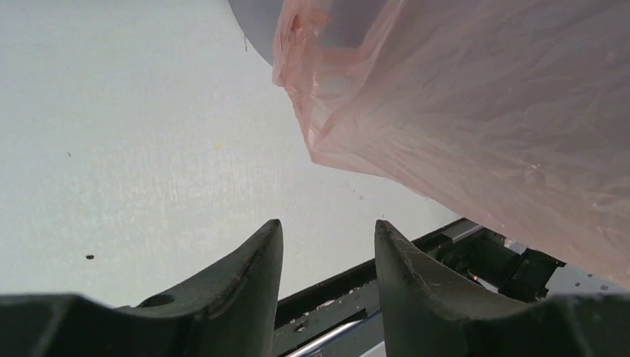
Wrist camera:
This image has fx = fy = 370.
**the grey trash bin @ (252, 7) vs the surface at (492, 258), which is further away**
surface at (492, 258)

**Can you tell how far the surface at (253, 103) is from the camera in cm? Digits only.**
27.6

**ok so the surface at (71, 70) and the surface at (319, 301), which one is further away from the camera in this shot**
surface at (319, 301)

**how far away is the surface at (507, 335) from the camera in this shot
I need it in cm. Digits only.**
4.2

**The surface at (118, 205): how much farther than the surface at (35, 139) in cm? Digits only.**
3.8

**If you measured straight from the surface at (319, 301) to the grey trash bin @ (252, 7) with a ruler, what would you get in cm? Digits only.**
29.9

